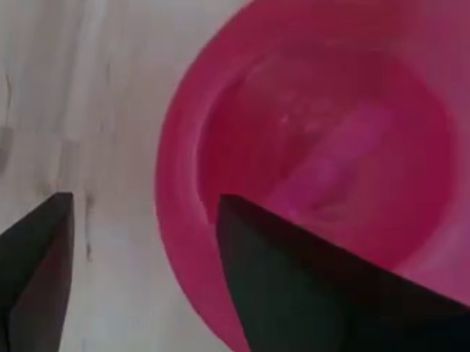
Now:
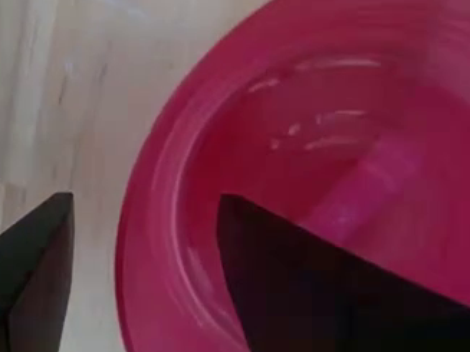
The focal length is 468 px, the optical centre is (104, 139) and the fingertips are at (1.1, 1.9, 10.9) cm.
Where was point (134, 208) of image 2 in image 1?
[164, 168]
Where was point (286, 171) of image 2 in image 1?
[279, 137]
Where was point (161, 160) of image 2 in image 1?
[181, 129]
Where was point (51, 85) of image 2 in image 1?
[99, 60]
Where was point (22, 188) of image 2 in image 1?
[76, 142]
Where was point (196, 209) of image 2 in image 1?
[210, 167]
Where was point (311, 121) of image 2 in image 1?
[298, 97]
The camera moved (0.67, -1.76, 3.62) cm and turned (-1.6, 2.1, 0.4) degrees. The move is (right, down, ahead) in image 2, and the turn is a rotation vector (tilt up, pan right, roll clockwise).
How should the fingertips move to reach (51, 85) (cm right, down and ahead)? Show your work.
Same point in image 1: (99, 60)
Lens distortion: small
Without the rotation = (99, 60) rotated by (1.6, -2.1, -0.4) degrees = (81, 46)
Shift in y = 46 - 85 = -39 px
Pixels from centre = 46 - 139 = -93 px
Depth = (focal length * move down - pixels from centre * move ahead) / shift = (468 * (-1.76) - (-93) * 3.62) / (-39) = (-823.68 - (-336.66)) / (-39) = -487.02 / (-39) = 12.5 cm
Right of the camera = (x - centre x) * depth / focal length = (51 - 104) * 12.5 / 468 = -1.4 cm
Down from the camera = (y - centre y) * depth / focal length = (85 - 139) * 12.5 / 468 = -1.4 cm
Offset = (right, down, depth) - fingertips = (-1.4, -1.4, 12.5) - (1.1, 1.9, 10.9) = (-2.5, -3.3, 1.6) cm
Would closing now pinch that exact spot? no
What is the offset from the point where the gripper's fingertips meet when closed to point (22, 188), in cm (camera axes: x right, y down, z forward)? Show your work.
Same point in image 1: (76, 142)
Lens distortion: small
Without the rotation = (76, 142) rotated by (1.6, -2.1, -0.4) degrees = (59, 129)
Shift in y = 129 - 188 = -59 px
Pixels from centre = 129 - 139 = -10 px
Depth = (focal length * move down - pixels from centre * move ahead) / shift = (468 * (-1.76) - (-10) * 3.62) / (-59) = (-823.68 - (-36.2)) / (-59) = -787.48 / (-59) = 13.3 cm
Right of the camera = (x - centre x) * depth / focal length = (22 - 104) * 13.3 / 468 = -2.3 cm
Down from the camera = (y - centre y) * depth / focal length = (188 - 139) * 13.3 / 468 = 1.4 cm
Offset = (right, down, depth) - fingertips = (-2.3, 1.4, 13.3) - (1.1, 1.9, 10.9) = (-3.4, -0.5, 2.4) cm
Would closing now pinch that exact spot? no
